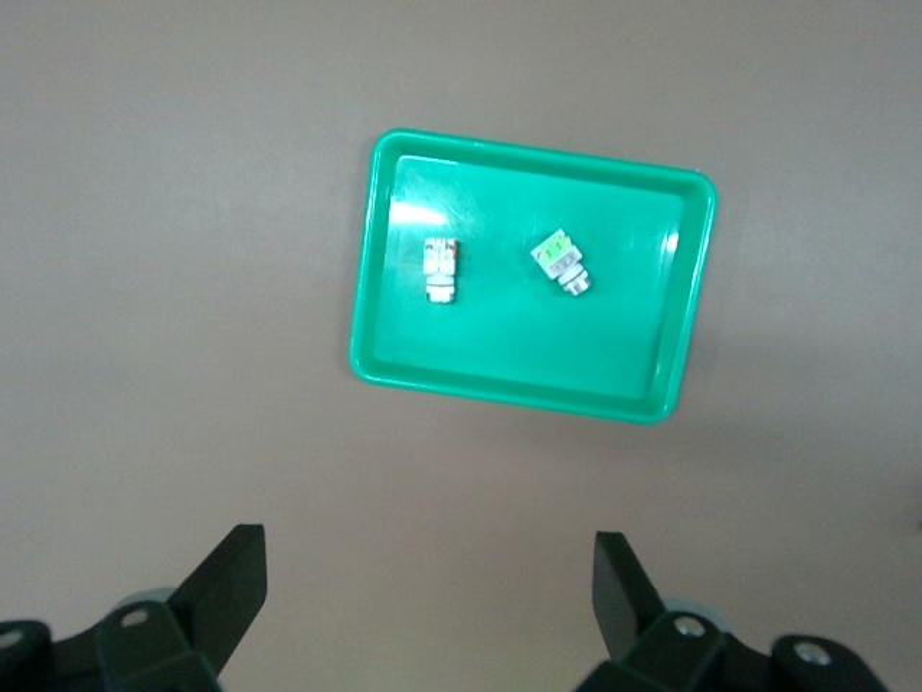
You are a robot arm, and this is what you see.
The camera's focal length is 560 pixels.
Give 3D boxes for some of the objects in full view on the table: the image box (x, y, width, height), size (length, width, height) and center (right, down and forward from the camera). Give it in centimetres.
1. green plastic tray: [350, 130, 366, 294], [33.5, 25.1, 2.3], [6.7, -6.6, 56.6] cm

